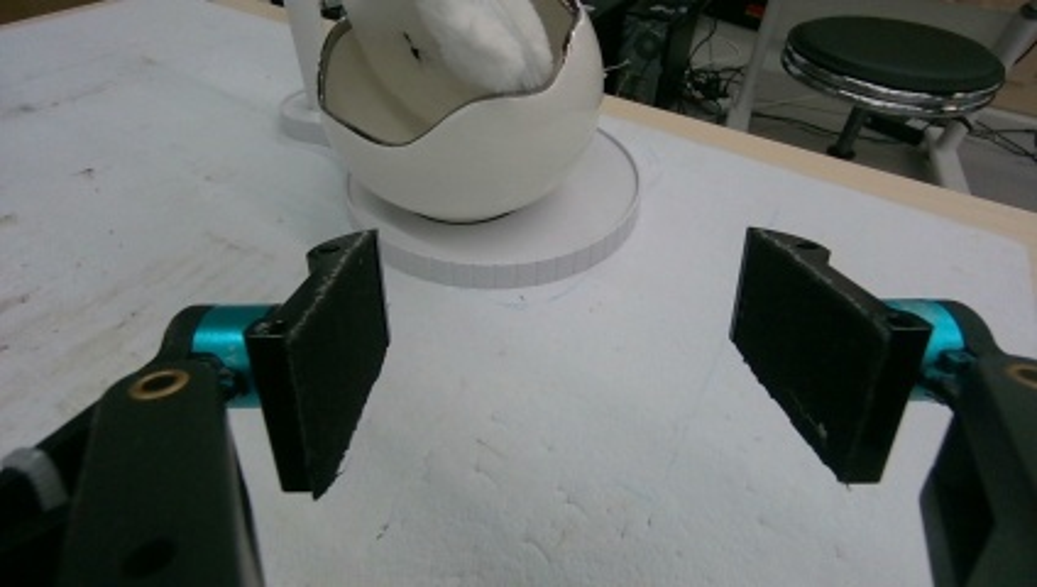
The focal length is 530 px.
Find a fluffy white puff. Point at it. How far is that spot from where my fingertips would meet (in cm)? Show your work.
Where the fingertips would meet: pixel (559, 333), depth ~ 11.2 cm
Fluffy white puff: pixel (487, 33), depth ~ 18.3 cm
Ahead = object depth - fingertip depth = 18.3 - 11.2 = 7.1 cm
Right of the fingertips ~ -1.9 cm
Down from the fingertips ~ -9.9 cm
Total distance = sqrt(ahead**2 + right**2 + down**2) = sqrt(7.1**2 + (-1.9)**2 + (-9.9)**2) = 12.3 cm
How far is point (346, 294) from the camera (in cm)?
9.3
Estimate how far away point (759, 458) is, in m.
0.194
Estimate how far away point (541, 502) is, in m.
0.181
